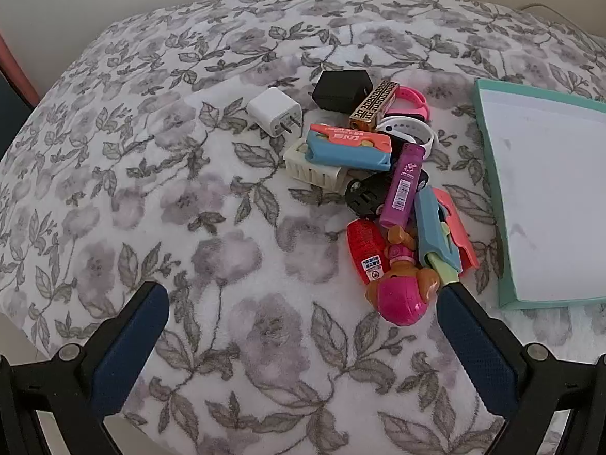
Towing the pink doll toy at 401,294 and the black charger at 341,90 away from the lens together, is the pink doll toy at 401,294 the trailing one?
Yes

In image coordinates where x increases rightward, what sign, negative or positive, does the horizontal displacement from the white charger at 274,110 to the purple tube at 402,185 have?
Positive

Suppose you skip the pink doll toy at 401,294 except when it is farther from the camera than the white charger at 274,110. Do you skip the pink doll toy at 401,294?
Yes

